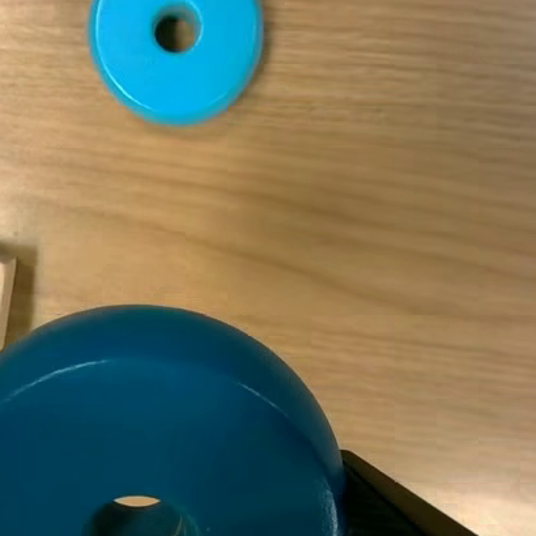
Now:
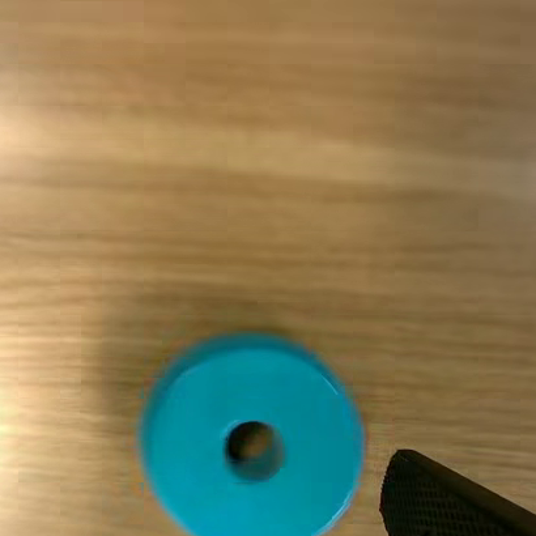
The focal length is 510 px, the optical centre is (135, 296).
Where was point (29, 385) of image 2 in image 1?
[2, 1]
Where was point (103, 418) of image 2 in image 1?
[64, 30]
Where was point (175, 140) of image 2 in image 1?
out of view
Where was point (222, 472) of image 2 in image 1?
[154, 45]
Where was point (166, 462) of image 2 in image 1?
[111, 38]
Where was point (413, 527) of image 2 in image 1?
on the gripper
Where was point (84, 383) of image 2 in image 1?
out of view
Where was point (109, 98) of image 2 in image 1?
out of view
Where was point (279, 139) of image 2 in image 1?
out of view
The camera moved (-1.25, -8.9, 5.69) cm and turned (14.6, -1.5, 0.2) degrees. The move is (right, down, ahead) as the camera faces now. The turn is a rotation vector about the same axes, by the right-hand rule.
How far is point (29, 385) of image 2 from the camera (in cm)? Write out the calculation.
Match in image 1: (2, 1)
Lens distortion: small
With the camera's turn undone = (2, 1) rotated by (-14.6, 1.5, -0.2) degrees = (28, 157)
Parallax in y = 157 - 385 = -228 px
Pixels from centre = 157 - 296 = -139 px
Depth = (focal length * move down - pixels from centre * move ahead) / parallax = (510 * (-8.9) - (-139) * 5.69) / (-228) = (-4539 - (-790.91)) / (-228) = -3748.09 / (-228) = 16.4 cm
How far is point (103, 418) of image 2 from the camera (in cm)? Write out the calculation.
Match in image 1: (64, 30)
Lens distortion: small
With the camera's turn undone = (64, 30) rotated by (-14.6, 1.5, -0.2) degrees = (83, 180)
Parallax in y = 180 - 418 = -238 px
Pixels from centre = 180 - 296 = -116 px
Depth = (focal length * move down - pixels from centre * move ahead) / parallax = (510 * (-8.9) - (-116) * 5.69) / (-238) = (-4539 - (-660.04)) / (-238) = -3878.96 / (-238) = 16.3 cm
